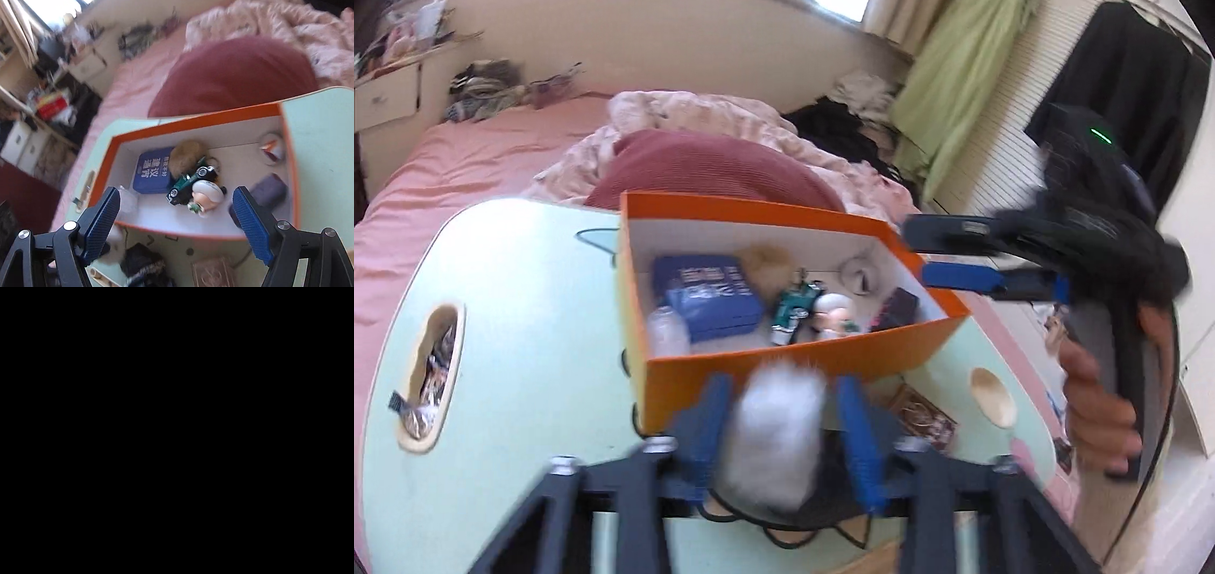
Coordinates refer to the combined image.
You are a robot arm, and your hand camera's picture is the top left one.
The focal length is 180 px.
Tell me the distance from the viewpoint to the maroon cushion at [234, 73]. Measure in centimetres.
25.9 cm
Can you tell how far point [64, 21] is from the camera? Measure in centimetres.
116.0 cm
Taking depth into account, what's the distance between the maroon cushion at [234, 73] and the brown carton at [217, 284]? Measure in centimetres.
28.5 cm
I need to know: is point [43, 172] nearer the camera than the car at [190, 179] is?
nope
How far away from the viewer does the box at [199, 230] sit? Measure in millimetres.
188 mm
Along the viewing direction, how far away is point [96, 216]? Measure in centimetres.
7.9 cm
